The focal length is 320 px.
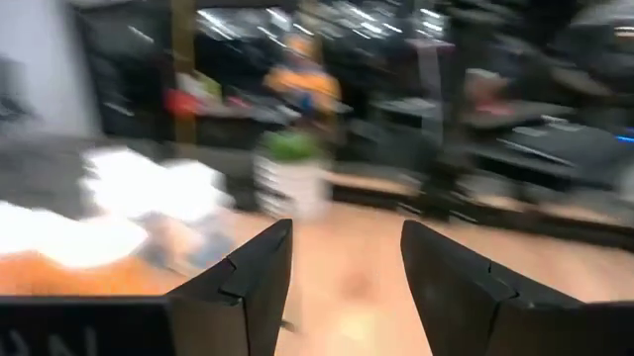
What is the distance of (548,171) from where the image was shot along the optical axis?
825mm

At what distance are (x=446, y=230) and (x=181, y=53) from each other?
2.782 meters

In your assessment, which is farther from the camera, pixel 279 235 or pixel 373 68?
pixel 373 68

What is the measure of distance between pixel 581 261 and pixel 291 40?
2251 millimetres

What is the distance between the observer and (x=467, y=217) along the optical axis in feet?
2.183

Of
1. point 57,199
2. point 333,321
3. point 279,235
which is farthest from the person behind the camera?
point 57,199

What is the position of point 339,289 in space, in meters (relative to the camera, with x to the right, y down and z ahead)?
(0.029, 0.159, 0.470)

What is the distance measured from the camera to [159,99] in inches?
116.59

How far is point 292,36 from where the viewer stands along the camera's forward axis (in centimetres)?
232.5

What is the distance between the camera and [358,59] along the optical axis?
2164 mm

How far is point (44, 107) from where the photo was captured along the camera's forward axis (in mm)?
3492

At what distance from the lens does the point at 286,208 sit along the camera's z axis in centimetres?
64.8

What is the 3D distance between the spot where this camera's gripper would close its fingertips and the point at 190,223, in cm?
17.3

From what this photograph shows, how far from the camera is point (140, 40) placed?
2.822m

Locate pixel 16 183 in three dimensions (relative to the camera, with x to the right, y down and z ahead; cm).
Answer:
(-279.0, 2.3, 291.7)

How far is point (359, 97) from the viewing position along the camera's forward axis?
222.6cm

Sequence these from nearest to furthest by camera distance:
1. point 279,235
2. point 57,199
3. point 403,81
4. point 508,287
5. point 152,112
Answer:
point 508,287 → point 279,235 → point 403,81 → point 57,199 → point 152,112

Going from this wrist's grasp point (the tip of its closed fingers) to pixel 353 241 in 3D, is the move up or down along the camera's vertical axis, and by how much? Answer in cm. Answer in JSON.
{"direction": "down", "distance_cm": 9.4}

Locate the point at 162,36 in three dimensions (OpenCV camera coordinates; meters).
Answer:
(-1.343, -1.243, 2.722)

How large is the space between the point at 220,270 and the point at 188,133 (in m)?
3.153

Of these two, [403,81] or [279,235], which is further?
[403,81]

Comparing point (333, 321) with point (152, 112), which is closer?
point (333, 321)

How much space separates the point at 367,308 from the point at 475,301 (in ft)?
1.319

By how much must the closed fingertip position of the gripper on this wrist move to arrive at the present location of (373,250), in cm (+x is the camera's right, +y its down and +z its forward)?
(8.6, 10.5, 45.8)

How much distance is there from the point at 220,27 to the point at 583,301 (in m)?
2.745

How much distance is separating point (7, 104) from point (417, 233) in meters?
4.587

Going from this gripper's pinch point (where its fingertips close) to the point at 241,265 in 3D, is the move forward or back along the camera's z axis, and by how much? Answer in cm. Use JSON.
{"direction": "back", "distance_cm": 3.8}
